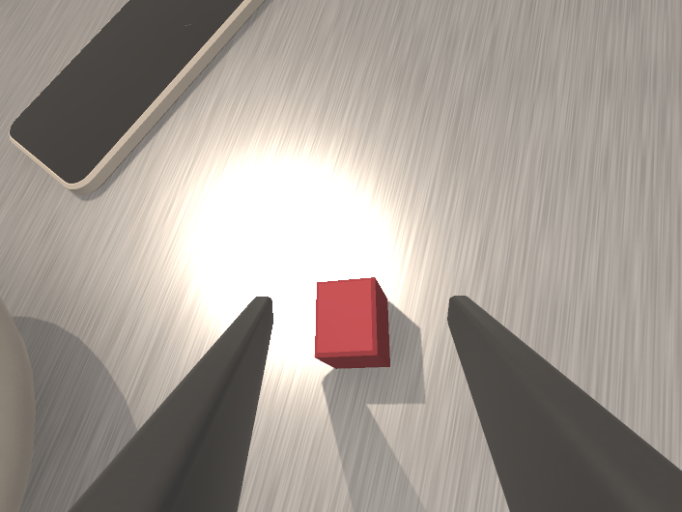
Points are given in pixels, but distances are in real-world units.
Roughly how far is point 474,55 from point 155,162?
14.1 centimetres

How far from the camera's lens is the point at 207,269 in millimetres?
162

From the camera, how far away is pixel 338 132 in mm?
170

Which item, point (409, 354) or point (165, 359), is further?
point (165, 359)

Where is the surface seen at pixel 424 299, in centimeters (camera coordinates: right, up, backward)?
(2.6, -1.4, -13.6)

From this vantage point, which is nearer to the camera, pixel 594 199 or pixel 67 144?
pixel 594 199

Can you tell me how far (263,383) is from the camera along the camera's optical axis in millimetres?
140

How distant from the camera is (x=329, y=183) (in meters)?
0.162

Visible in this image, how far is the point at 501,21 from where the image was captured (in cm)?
17.0

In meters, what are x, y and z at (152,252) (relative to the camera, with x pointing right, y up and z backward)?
(-0.075, 0.001, -0.172)

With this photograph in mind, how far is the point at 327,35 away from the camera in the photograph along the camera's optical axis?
19.2 centimetres

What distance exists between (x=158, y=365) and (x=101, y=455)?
3.3 cm

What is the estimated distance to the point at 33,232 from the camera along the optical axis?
19.5 centimetres

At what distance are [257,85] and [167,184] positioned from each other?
0.194ft

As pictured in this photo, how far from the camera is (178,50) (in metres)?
0.203

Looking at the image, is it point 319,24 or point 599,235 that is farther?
point 319,24

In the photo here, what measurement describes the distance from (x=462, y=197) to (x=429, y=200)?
1.1 centimetres
